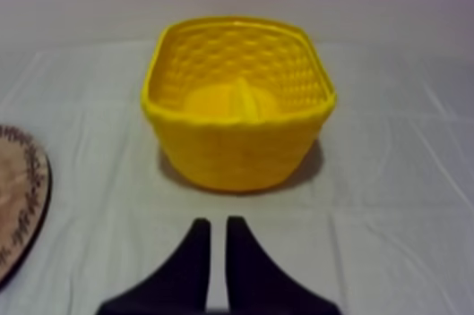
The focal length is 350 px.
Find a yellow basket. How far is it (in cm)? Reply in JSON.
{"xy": [237, 96], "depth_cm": 47.0}
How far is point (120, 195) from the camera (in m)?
0.353
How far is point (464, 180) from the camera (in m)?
0.382
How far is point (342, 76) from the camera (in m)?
0.528
